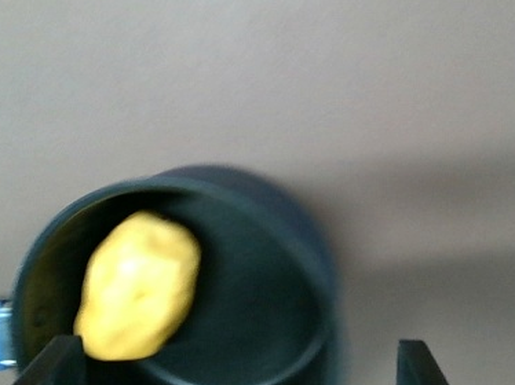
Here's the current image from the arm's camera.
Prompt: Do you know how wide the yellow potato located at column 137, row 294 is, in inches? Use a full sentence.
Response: The yellow potato located at column 137, row 294 measures 2.3 in across.

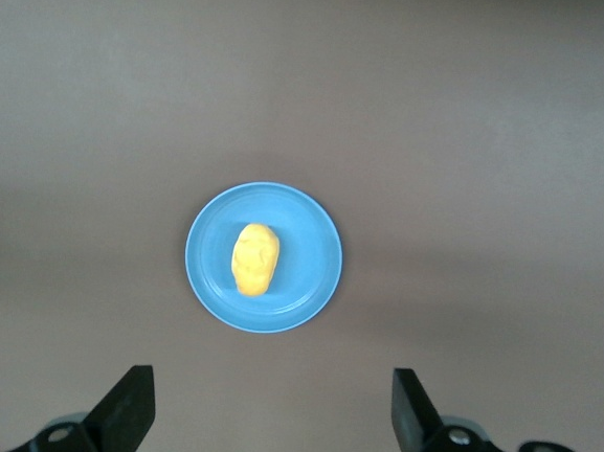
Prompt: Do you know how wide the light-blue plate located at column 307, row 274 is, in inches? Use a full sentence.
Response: The light-blue plate located at column 307, row 274 measures 7.8 in across.

